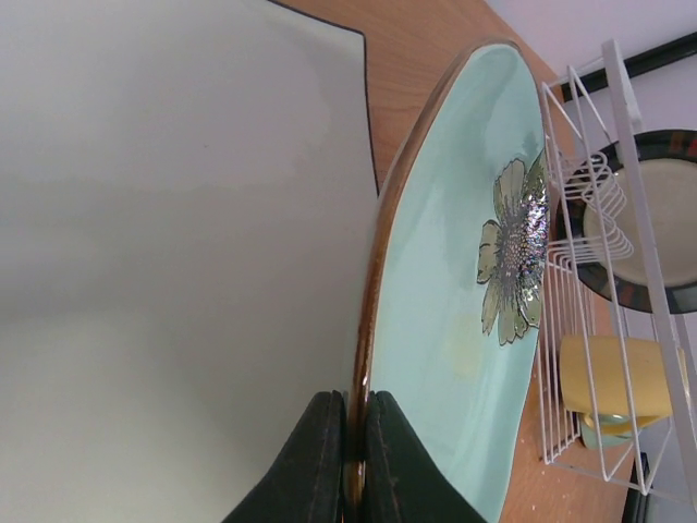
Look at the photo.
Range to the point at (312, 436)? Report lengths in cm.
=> 7.0 cm
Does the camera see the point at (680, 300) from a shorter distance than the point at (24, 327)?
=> no
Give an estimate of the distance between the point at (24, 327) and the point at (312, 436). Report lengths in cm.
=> 9.3 cm
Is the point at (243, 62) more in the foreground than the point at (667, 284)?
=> yes
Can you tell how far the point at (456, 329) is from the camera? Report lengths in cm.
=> 14.9 cm
